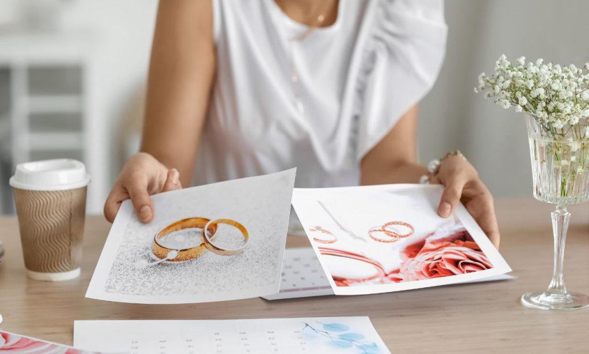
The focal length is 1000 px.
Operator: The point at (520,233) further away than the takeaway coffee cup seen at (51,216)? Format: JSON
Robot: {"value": true}
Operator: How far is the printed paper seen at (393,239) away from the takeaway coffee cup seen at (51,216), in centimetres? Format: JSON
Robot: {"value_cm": 38.1}
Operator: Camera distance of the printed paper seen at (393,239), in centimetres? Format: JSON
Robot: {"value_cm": 109.3}
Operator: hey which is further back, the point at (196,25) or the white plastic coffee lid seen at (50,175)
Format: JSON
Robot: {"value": "point at (196,25)"}
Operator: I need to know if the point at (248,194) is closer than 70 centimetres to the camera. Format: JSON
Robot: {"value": false}
